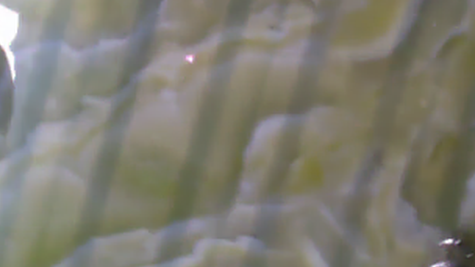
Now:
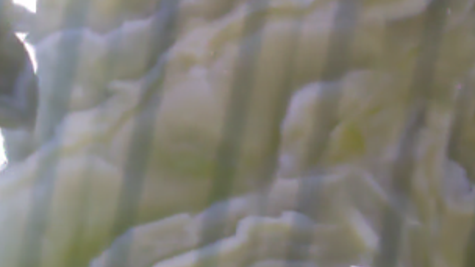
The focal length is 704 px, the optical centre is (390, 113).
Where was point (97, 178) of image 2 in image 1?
[63, 188]
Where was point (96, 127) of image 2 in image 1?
[66, 139]
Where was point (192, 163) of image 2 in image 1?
[156, 181]
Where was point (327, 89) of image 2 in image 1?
[291, 122]
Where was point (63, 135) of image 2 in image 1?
[34, 143]
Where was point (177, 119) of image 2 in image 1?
[145, 138]
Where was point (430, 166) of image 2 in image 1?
[384, 203]
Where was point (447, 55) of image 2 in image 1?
[409, 99]
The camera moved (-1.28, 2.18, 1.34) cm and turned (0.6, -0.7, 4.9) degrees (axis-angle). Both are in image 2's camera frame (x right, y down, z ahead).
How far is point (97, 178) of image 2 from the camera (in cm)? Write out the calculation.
In image 1: (63, 188)
Lens distortion: small
Corrected for the turn = (63, 188) rotated by (-0.6, 0.7, -4.9) degrees = (81, 222)
Parallax in y = 222 - 178 = 44 px
Pixels from centre = 222 - 113 = 109 px
Depth = (focal length * move down - pixels from centre * move ahead) / parallax = (704 * 2.18 - 109 * 1.34) / 44 = (1534.72 - 146.06) / 44 = 1388.66 / 44 = 31.6 cm
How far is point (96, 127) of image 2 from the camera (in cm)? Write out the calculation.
In image 1: (66, 139)
Lens distortion: small
Corrected for the turn = (66, 139) rotated by (-0.6, 0.7, -4.9) degrees = (80, 173)
Parallax in y = 173 - 127 = 46 px
Pixels from centre = 173 - 113 = 60 px
Depth = (focal length * move down - pixels from centre * move ahead) / parallax = (704 * 2.18 - 60 * 1.34) / 46 = (1534.72 - 80.4) / 46 = 1454.32 / 46 = 31.6 cm
